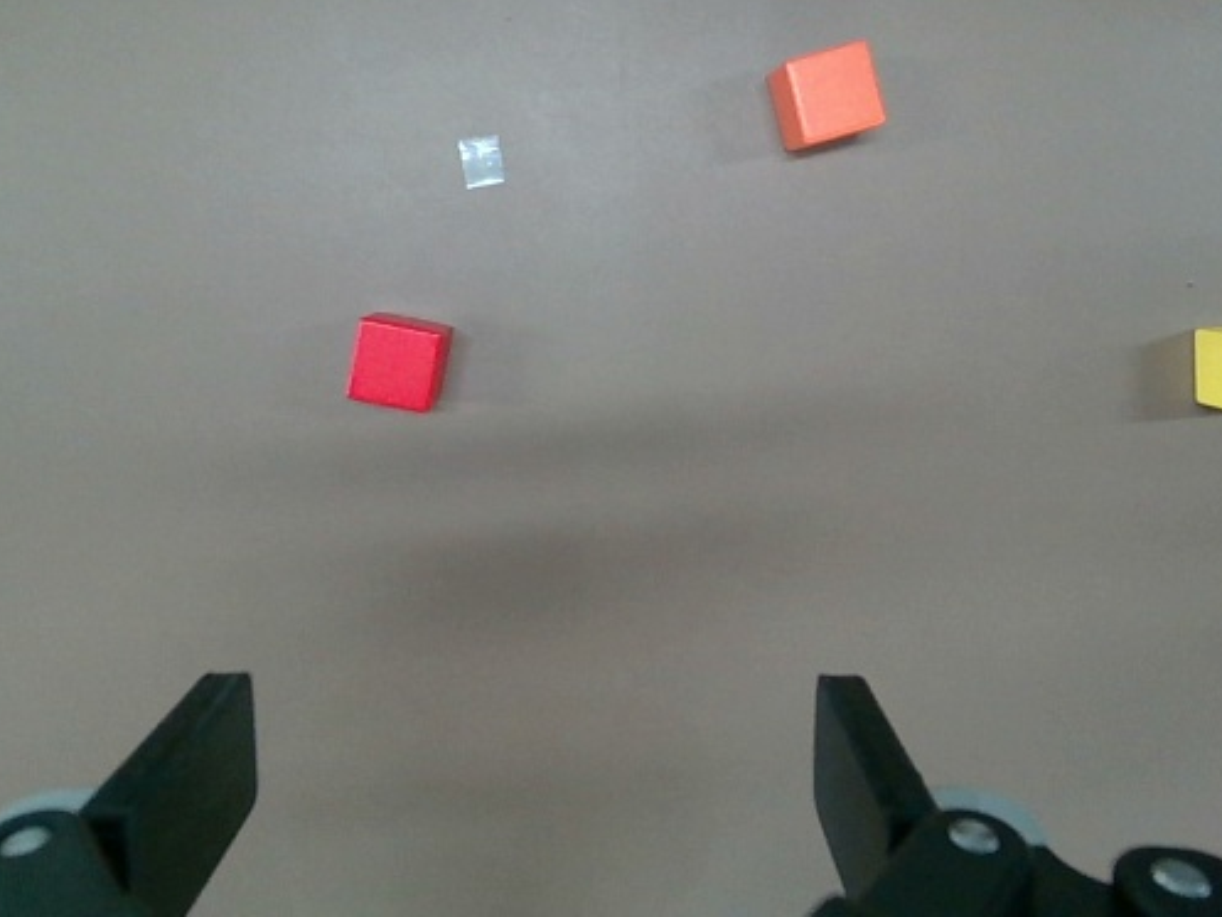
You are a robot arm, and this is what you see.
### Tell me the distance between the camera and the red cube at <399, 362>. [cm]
55.2 cm

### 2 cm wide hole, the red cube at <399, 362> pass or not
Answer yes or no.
No

